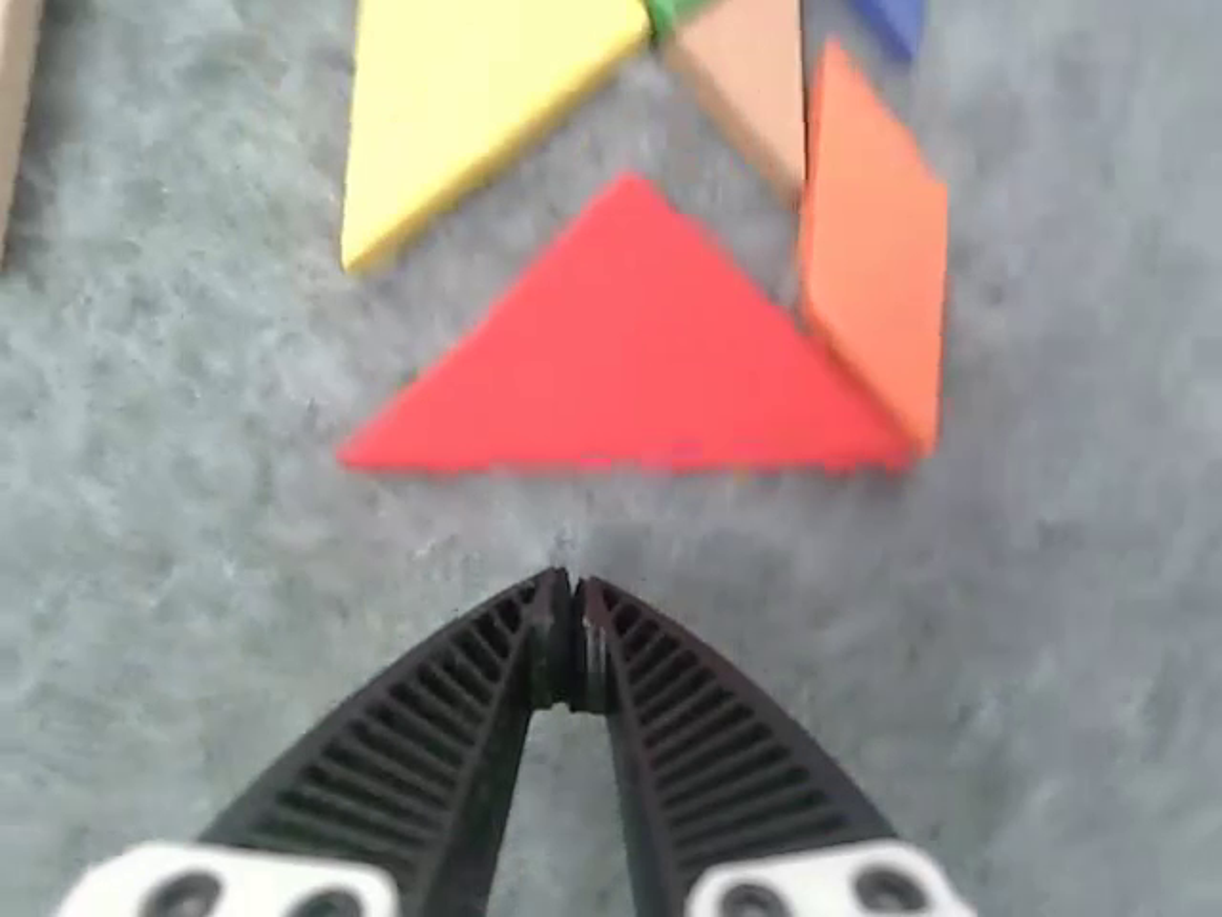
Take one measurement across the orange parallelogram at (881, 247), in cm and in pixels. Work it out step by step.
True span ≈ 2.6 cm
Opposite edges: (798, 245), (945, 249)
Span in the image = √((945 − 798)² + (249 − 245)²) = 147 px
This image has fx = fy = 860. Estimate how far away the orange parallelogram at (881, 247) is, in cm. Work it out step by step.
Distance from the camera = focal length × true span / span in the image = 860 × 2.6 / 147 = 15.2 cm
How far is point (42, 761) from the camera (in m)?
0.126
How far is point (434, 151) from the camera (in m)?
0.139
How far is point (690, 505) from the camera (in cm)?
14.6
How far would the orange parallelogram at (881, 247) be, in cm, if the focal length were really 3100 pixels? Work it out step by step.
Distance from the camera = focal length × true span / span in the image = 3100 × 2.6 / 147 = 54.8 cm
